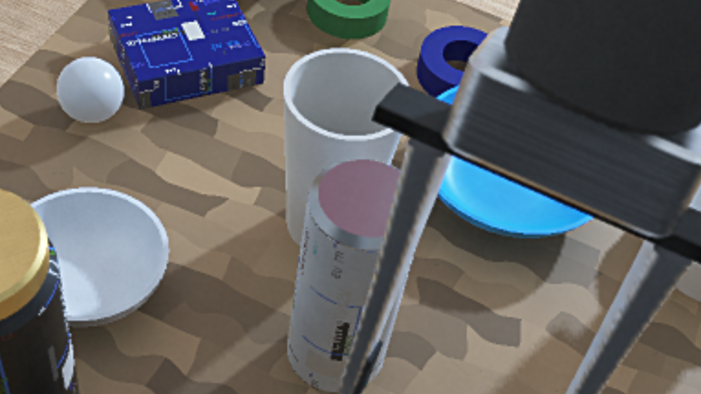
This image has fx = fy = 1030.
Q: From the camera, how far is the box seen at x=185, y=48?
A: 663 mm
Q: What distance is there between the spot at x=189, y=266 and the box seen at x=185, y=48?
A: 155 mm
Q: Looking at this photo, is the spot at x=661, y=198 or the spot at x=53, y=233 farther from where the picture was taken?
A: the spot at x=53, y=233
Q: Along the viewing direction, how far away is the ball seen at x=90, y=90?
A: 618 mm
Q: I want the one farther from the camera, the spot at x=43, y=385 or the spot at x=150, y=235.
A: the spot at x=150, y=235
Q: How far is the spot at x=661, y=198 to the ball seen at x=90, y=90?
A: 418 mm
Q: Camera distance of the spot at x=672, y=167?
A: 277 mm
